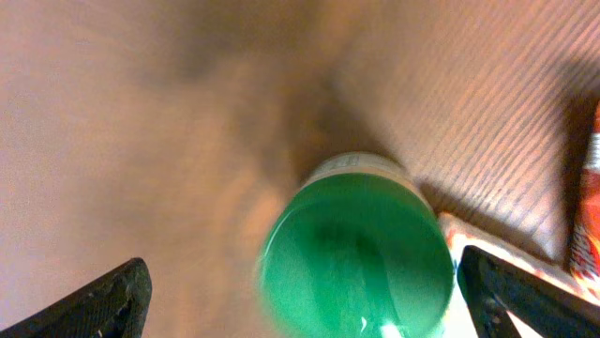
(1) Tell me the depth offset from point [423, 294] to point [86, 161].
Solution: Around 0.130 m
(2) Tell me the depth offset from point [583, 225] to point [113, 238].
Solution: Around 0.068 m
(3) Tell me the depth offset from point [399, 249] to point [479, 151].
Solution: Around 0.075 m
